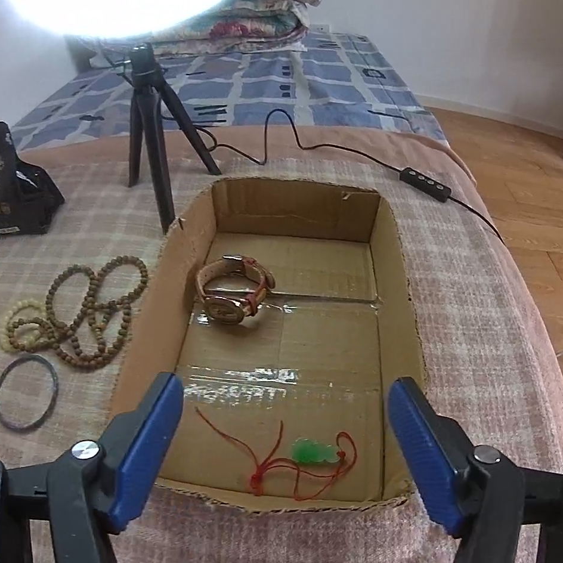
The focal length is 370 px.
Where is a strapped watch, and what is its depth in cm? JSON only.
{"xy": [223, 309], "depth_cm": 28.2}
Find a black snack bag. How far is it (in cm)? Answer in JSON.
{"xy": [8, 188], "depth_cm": 32.9}
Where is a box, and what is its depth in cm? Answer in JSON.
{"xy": [313, 365], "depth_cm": 26.8}
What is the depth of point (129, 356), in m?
0.21
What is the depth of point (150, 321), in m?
0.24
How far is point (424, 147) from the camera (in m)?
0.52
